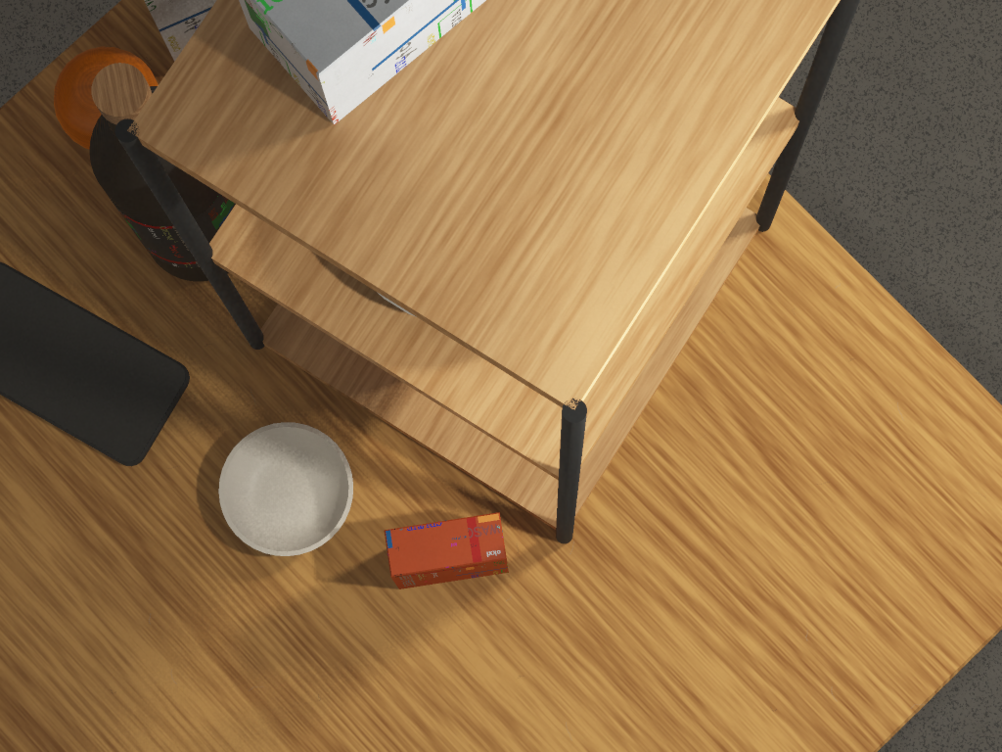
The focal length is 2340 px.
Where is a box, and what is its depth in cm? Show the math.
Position in the image: (446, 550)
Opposite edges: (389, 560), (503, 542)
Size in pixels = √((503 − 389)² + (560 − 542)²) = 115 px
Real size ≈ 7.0 cm
Depth = focal length × real size ÷ size in pixels = 2340 × 7.0 ÷ 115 = 142.4 cm
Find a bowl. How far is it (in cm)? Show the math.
Position in the image: (286, 489)
Opposite edges: (219, 489), (352, 489)
Size in pixels = 352 − 219 = 133 px
Real size ≈ 8.5 cm
Depth = focal length × real size ÷ size in pixels = 2340 × 8.5 ÷ 133 = 149.5 cm
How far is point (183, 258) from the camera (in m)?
1.475
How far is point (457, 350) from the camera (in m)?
1.275
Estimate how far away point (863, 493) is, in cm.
151.0
